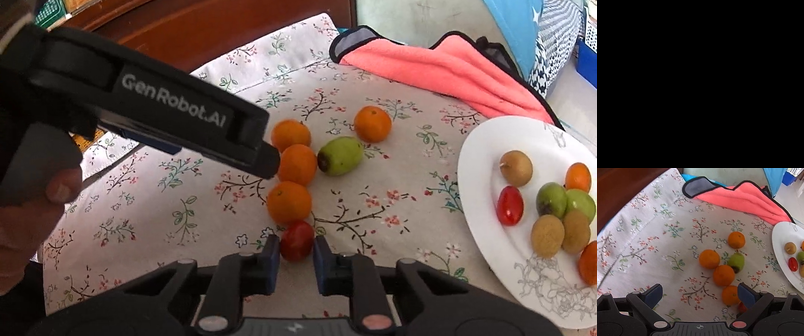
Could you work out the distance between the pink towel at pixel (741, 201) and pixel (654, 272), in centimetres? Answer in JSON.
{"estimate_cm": 25.4}
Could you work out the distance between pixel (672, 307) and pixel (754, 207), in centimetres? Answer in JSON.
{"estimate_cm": 28.9}
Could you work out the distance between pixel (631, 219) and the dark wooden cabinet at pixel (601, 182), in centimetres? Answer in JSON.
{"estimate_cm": 9.5}
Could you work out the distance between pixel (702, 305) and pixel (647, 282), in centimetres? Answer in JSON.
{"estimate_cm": 8.9}
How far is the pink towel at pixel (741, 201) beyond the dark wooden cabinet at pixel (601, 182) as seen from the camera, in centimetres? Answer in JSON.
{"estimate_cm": 15.2}
